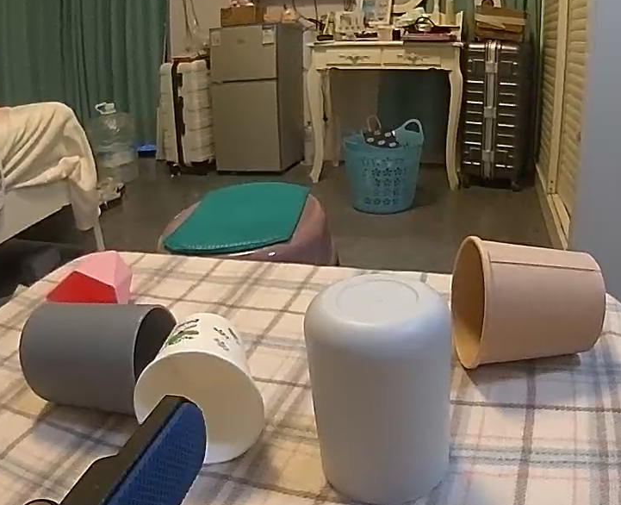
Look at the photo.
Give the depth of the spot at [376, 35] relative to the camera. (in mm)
2460

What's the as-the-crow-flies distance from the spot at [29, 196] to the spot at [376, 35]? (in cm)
176.0

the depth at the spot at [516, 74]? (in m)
2.210

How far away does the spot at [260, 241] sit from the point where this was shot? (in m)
0.723

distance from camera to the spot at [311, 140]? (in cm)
284.8

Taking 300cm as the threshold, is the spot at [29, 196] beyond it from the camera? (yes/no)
No.

